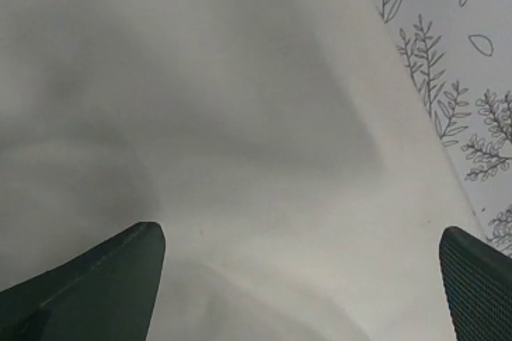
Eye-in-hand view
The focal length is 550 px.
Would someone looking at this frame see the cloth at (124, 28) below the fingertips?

No.

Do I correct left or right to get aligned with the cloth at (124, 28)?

Left, that's it.

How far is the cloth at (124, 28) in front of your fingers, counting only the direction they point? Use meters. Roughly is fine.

About 0.03 m.

